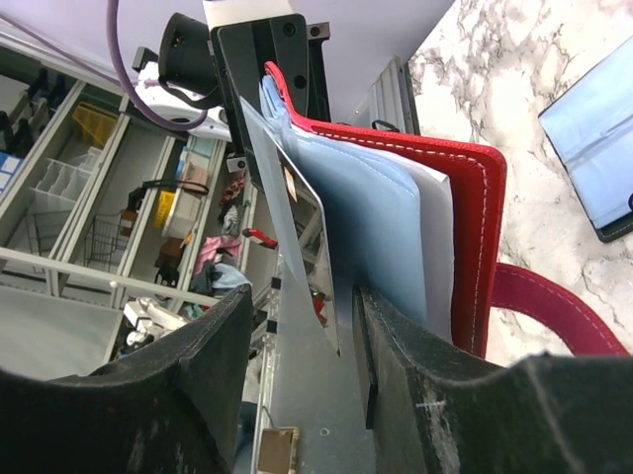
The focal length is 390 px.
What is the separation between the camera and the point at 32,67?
2.47 metres

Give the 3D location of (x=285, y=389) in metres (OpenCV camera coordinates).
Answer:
(-0.069, 0.300, 0.773)

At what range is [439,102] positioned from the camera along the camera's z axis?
0.57 meters

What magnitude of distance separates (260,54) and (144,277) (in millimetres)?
2361

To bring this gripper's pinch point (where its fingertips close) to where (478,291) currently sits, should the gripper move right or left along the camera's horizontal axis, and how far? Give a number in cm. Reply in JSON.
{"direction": "right", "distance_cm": 5.3}

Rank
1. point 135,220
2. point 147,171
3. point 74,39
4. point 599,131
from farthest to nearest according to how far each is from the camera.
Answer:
point 147,171
point 135,220
point 74,39
point 599,131

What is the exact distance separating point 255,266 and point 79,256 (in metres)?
0.98

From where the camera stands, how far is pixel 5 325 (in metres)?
2.22

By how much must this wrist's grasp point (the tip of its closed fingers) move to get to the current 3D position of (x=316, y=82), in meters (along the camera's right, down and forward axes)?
(0.003, -0.125, 0.111)

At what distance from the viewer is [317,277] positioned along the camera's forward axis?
0.15 metres

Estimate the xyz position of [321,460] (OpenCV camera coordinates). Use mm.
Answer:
(3, 333, 580)

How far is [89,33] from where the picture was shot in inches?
28.06

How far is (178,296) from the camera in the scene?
2121 millimetres

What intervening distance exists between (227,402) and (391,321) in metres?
0.05

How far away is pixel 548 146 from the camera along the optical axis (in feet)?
1.23

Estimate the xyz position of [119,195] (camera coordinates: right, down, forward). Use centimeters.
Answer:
(-123.4, -27.6, 237.0)

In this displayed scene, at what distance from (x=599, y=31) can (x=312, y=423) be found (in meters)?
0.64

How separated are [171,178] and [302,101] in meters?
2.49

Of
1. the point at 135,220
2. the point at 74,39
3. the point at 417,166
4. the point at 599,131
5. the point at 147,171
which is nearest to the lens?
the point at 417,166

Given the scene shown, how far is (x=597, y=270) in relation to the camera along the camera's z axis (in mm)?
300

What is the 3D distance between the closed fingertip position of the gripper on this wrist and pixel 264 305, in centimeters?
91.5

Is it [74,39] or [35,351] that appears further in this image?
[35,351]

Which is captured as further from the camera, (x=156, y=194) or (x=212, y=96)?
(x=156, y=194)

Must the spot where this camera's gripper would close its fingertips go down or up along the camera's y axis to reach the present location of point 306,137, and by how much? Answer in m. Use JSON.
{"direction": "up", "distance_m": 0.051}

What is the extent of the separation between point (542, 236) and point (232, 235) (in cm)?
228.0

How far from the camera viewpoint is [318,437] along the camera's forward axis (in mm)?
605

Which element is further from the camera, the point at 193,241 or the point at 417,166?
the point at 193,241
